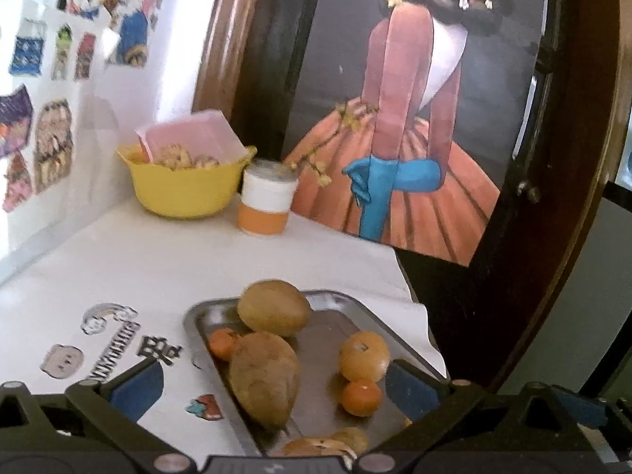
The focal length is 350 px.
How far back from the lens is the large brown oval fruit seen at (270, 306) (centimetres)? About 31.1 cm.
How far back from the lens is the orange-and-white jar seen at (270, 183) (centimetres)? About 49.0 cm.
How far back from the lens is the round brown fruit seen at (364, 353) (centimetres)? About 28.4 cm.
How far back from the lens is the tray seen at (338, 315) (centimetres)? About 38.8 cm.
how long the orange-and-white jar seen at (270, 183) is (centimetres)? About 11.5 cm.
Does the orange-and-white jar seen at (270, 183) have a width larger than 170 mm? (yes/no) No.
